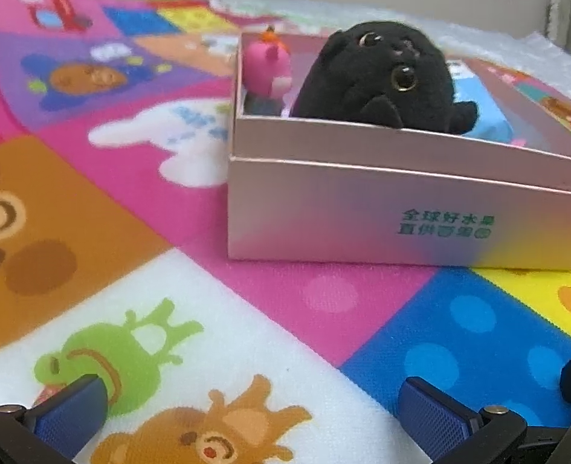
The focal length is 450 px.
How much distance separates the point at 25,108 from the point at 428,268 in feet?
1.14

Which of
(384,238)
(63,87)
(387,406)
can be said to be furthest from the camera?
(63,87)

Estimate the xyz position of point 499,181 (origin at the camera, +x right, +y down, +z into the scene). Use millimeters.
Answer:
(96, -24, 187)

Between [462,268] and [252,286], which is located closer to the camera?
[252,286]

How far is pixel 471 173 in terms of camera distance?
0.604ft

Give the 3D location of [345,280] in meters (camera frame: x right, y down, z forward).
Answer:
(0.027, 0.021, 0.198)

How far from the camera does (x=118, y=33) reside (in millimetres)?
526

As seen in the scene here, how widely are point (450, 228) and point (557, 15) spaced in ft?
7.48

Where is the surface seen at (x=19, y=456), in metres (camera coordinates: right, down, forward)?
(-0.047, 0.039, 0.063)

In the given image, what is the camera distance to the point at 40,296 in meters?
0.17

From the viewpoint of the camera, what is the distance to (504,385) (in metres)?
0.16

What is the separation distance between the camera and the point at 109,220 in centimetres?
22.2

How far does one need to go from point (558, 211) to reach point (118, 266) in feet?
0.70

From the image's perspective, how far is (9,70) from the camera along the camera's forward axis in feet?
1.20

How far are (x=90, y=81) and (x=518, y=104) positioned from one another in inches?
14.97

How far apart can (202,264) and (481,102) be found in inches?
8.16

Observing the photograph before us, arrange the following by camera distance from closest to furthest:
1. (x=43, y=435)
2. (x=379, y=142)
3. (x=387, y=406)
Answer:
(x=43, y=435) → (x=387, y=406) → (x=379, y=142)

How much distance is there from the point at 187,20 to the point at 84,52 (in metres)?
0.22

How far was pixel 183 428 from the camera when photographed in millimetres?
131

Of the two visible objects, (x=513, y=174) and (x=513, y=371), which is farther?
(x=513, y=174)

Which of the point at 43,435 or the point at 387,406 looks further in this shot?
the point at 387,406

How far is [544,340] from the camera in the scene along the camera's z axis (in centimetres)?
18.0

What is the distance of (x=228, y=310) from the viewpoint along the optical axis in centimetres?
17.7
